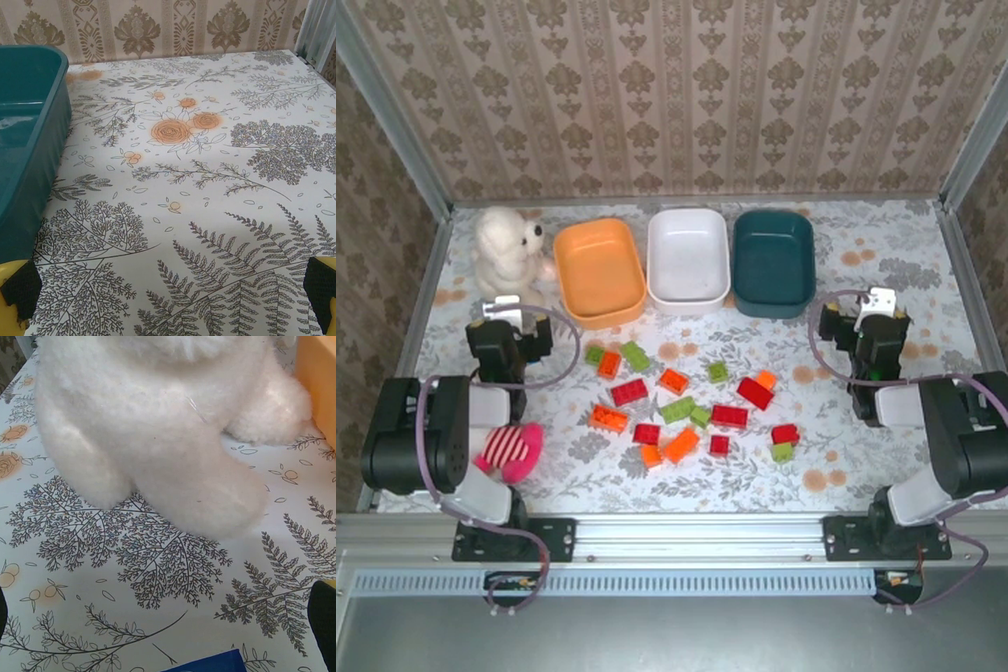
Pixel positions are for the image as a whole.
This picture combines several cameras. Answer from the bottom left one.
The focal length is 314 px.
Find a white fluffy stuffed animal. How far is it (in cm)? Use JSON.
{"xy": [156, 410], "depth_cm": 12.4}
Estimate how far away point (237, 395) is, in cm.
14.4
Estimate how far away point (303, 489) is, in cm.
18.7
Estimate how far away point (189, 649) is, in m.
0.142
